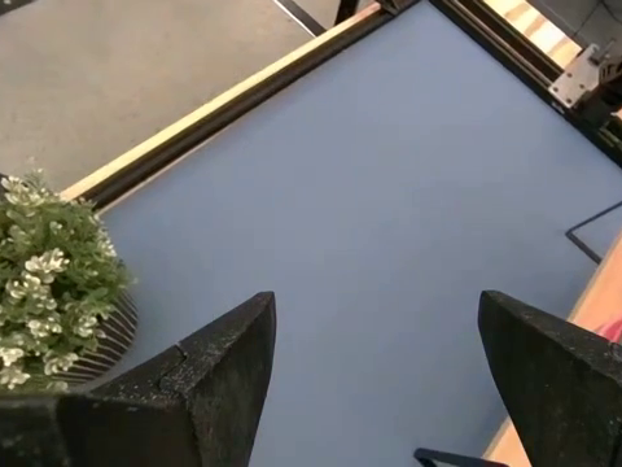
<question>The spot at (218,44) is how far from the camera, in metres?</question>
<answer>I'd estimate 1.819m.</answer>
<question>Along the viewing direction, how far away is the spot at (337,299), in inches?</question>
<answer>21.3in from the camera.</answer>
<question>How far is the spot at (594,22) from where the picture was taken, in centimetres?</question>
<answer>About 205.1cm from the camera.</answer>
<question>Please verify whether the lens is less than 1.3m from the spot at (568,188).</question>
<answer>yes</answer>
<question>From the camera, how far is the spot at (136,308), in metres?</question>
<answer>Roughly 0.501m from the viewpoint.</answer>
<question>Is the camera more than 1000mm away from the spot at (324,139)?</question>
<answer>no</answer>
